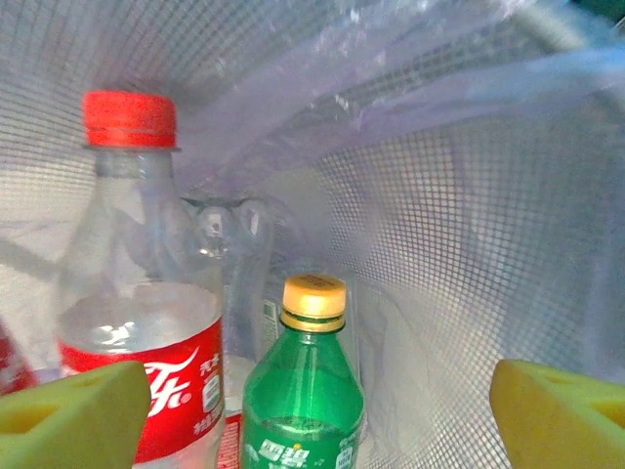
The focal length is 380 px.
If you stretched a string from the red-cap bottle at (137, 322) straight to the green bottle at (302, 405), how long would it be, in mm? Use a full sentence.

The Euclidean distance from the red-cap bottle at (137, 322) to the green bottle at (302, 405) measures 80 mm.

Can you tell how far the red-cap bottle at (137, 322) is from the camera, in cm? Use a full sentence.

Seen from the camera, the red-cap bottle at (137, 322) lies at a depth of 12.9 cm.

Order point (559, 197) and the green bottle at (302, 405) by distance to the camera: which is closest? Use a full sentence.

Out of point (559, 197) and the green bottle at (302, 405), closest to the camera is point (559, 197).

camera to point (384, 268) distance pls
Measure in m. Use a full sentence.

Seen from the camera, point (384, 268) lies at a depth of 0.202 m.

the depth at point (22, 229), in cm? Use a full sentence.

Looking through the camera, point (22, 229) is about 16.6 cm away.

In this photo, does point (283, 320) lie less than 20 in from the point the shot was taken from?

Yes.

